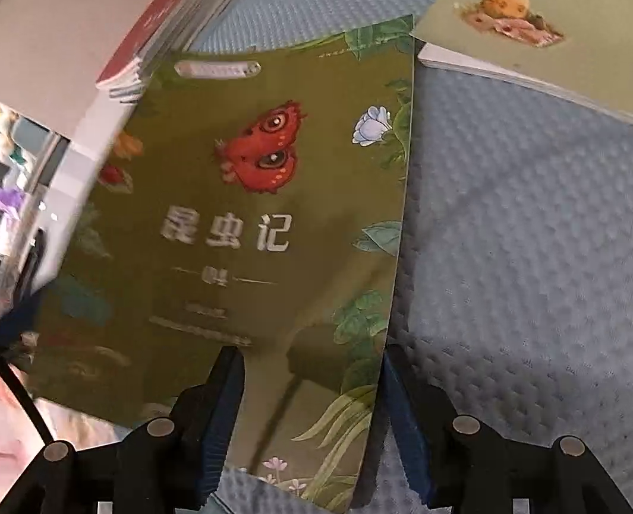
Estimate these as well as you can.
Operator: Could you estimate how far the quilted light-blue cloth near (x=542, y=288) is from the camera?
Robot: 0.084 m
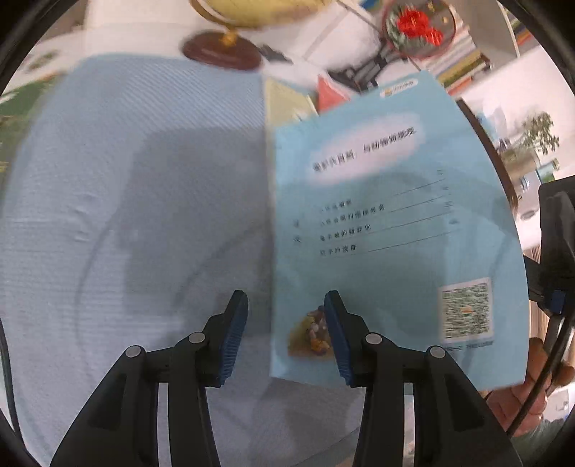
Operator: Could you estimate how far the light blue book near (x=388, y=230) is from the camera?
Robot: 0.109 m
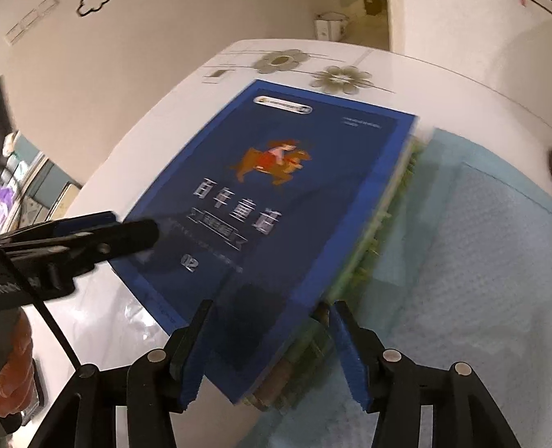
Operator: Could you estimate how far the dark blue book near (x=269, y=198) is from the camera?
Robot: 0.153 m
